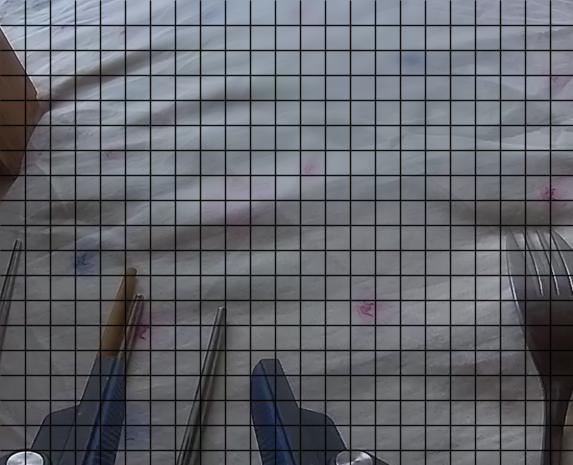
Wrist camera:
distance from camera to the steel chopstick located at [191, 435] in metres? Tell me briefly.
0.134 m or so.

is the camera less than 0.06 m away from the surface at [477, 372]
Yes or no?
no

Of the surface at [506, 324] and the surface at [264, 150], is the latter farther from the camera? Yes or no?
yes

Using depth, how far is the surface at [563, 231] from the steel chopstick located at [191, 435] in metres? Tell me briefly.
Estimated: 0.140 m.

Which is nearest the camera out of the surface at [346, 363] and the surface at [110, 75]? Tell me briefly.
The surface at [346, 363] is the nearer one.

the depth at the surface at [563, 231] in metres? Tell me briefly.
Looks like 0.153 m.

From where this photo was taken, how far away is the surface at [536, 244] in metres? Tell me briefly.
Maybe 0.150 m.

